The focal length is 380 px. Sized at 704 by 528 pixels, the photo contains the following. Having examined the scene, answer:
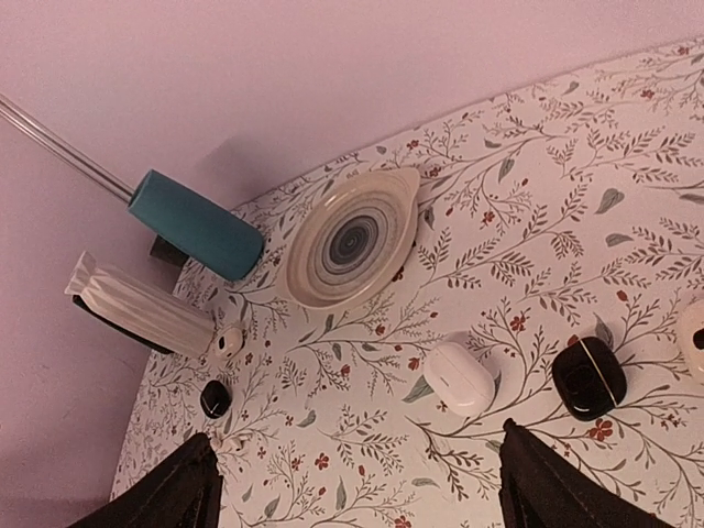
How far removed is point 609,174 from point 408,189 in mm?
207

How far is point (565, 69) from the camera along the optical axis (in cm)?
35.6

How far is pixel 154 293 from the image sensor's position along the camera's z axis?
502mm

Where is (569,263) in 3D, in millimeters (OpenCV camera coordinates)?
(171, 1, 264)

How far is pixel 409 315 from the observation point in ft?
1.132

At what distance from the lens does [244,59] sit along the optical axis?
1.451ft

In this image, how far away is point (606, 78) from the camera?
1.027 feet

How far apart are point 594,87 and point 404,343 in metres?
0.341

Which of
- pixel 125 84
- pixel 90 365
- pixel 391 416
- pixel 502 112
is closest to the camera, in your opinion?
pixel 391 416

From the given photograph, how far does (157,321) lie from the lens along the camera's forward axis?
0.496m

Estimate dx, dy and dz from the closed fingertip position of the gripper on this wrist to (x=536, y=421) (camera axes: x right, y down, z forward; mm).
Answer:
(126, 59, 130)

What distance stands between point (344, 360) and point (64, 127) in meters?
0.767

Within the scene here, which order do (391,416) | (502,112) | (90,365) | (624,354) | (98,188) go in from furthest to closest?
1. (98,188)
2. (90,365)
3. (502,112)
4. (391,416)
5. (624,354)

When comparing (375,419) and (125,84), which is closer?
(375,419)

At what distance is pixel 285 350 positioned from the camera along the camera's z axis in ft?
1.424

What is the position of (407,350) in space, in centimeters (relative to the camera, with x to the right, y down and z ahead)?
(4.8, 7.9, 32.7)

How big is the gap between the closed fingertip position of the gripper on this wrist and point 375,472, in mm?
226

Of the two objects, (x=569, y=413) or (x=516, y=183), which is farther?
(x=516, y=183)

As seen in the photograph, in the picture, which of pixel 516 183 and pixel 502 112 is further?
pixel 502 112

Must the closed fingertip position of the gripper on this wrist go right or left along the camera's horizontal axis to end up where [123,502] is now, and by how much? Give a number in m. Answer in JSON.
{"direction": "left", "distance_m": 0.049}

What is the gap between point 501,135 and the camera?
379 millimetres

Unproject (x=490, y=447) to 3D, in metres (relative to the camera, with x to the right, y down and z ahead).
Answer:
(0.098, 0.133, 0.236)

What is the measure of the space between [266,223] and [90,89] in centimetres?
42.3

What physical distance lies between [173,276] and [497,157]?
31.26 inches

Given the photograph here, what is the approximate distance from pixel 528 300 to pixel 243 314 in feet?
1.321

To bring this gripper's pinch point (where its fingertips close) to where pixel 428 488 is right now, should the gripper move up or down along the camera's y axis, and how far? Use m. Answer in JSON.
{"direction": "down", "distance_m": 0.120}

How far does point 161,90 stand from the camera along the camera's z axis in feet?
1.661
